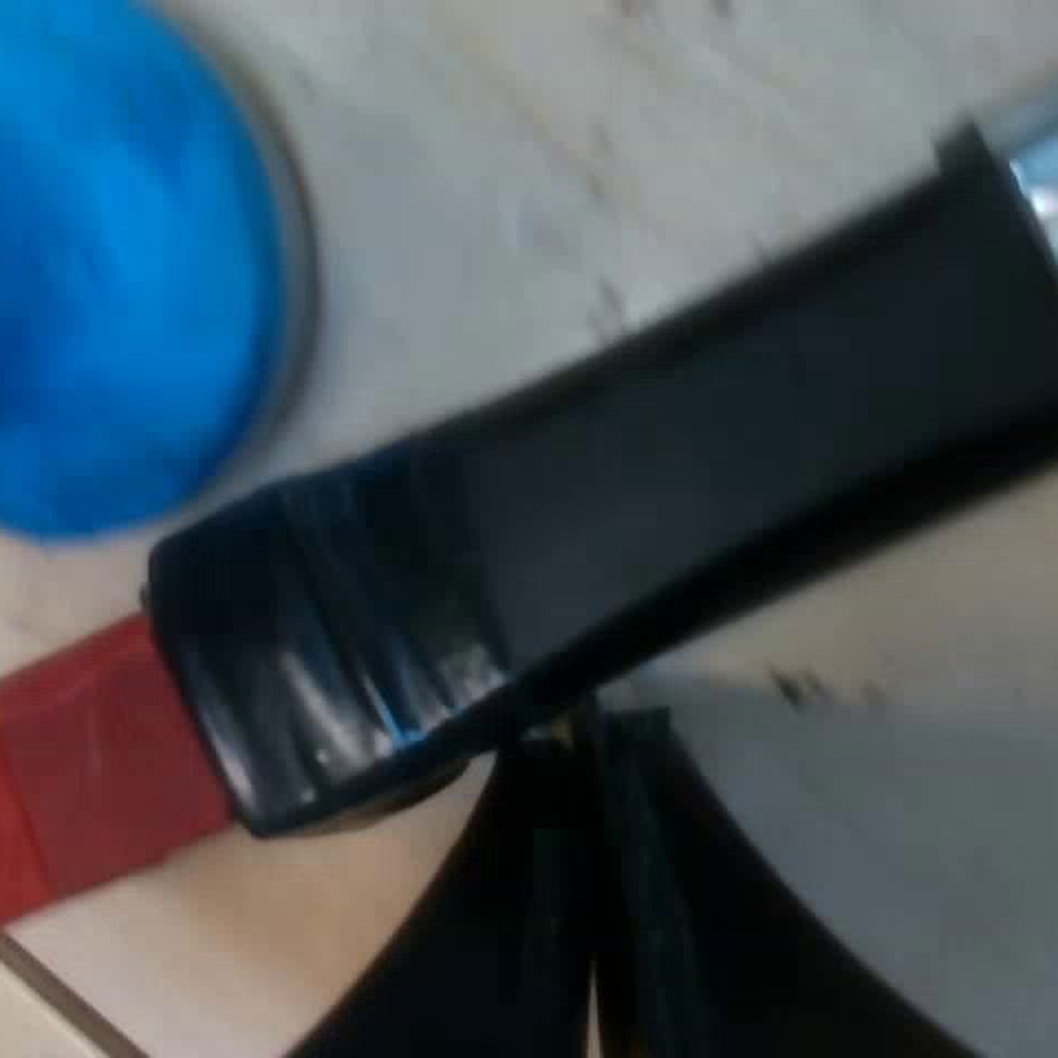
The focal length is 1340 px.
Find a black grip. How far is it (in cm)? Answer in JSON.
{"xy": [406, 605], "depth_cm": 9.7}
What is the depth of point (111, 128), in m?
0.113
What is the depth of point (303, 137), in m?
0.119
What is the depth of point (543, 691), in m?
0.097
